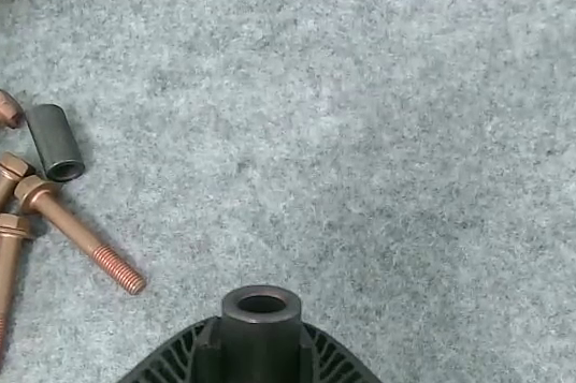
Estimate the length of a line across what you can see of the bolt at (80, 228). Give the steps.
Physical size: about 7.0 cm
Endpoints: (19, 182), (141, 275)
Size in pixels = sqrt((141 - 19)^2 + (275 - 182)^2) = 153 px
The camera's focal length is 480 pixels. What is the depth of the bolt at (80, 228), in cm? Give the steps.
Depth = focal length * physical size / size in pixels = 480 * 7.0 / 153 = 22.0 cm
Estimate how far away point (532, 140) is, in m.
0.235
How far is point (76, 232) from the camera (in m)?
0.225
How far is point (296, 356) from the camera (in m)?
0.123
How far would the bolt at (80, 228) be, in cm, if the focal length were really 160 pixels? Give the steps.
Depth = focal length * physical size / size in pixels = 160 * 7.0 / 153 = 7.3 cm
